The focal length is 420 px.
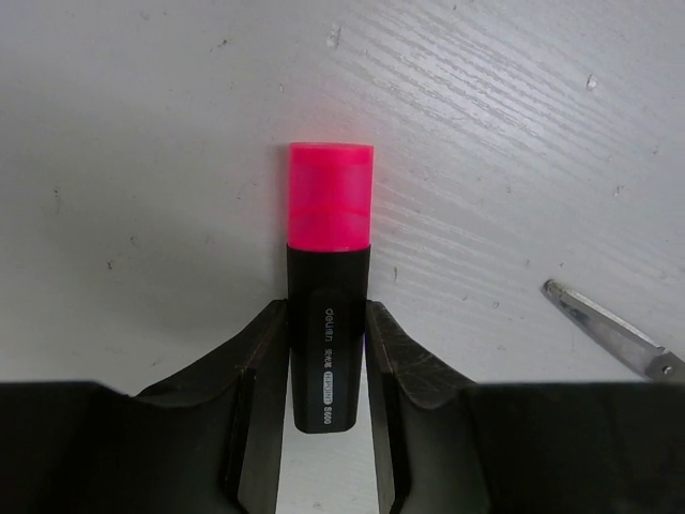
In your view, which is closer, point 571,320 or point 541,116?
point 541,116

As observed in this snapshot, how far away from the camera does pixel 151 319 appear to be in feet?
0.473

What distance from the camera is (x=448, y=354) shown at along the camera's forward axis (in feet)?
0.540

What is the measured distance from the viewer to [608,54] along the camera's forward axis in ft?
0.457

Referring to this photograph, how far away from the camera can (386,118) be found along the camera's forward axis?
136 mm

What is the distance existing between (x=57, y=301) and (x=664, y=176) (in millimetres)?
221

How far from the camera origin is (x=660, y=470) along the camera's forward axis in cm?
3.0

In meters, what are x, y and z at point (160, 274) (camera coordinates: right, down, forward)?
(-0.062, 0.004, 0.140)

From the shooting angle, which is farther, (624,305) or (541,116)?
(624,305)

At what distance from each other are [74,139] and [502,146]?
137mm

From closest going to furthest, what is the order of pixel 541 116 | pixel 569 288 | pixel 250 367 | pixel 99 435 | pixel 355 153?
pixel 99 435
pixel 250 367
pixel 355 153
pixel 541 116
pixel 569 288

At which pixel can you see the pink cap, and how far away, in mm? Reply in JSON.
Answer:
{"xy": [332, 203], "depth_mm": 124}

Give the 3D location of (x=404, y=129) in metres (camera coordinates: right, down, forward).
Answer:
(0.019, -0.044, 0.137)

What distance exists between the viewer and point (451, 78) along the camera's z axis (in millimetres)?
135

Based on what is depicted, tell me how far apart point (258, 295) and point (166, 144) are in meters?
0.057

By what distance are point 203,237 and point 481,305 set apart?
0.342 ft

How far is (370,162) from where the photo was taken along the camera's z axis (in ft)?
0.426

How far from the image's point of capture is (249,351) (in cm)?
9.5
